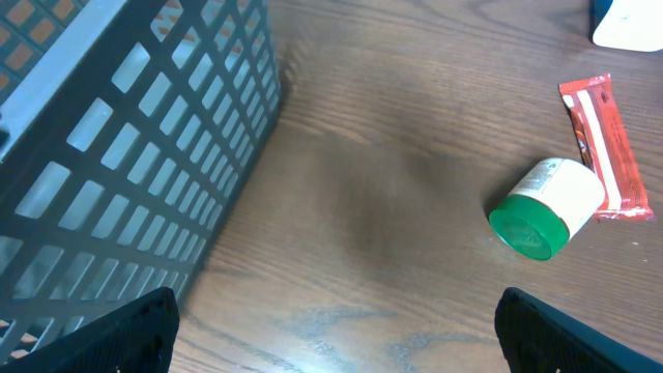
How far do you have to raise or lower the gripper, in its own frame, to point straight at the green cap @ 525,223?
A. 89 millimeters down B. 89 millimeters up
A. 89 millimeters down
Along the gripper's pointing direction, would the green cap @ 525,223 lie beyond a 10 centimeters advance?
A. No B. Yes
B. Yes
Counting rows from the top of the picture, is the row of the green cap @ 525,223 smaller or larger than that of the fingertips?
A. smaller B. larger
A. smaller
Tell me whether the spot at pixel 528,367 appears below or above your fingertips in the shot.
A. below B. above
A. below
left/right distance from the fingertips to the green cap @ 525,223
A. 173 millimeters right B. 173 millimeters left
A. 173 millimeters right
